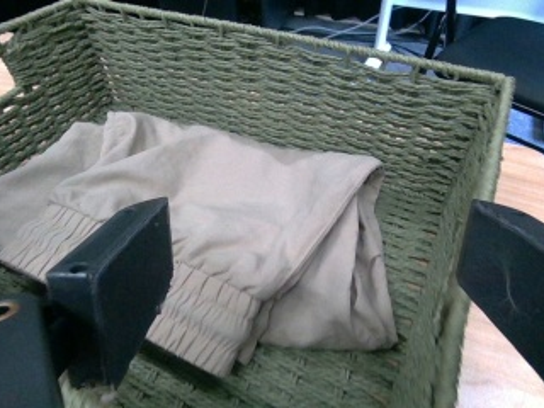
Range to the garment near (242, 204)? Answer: 29 cm
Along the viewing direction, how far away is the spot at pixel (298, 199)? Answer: 28 cm
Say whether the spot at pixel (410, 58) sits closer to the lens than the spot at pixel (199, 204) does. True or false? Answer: True
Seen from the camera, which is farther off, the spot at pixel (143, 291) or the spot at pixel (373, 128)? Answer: The spot at pixel (373, 128)
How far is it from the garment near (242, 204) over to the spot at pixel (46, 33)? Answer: 24 cm
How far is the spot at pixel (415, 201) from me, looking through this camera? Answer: 31 cm
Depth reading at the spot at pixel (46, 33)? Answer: 33 cm
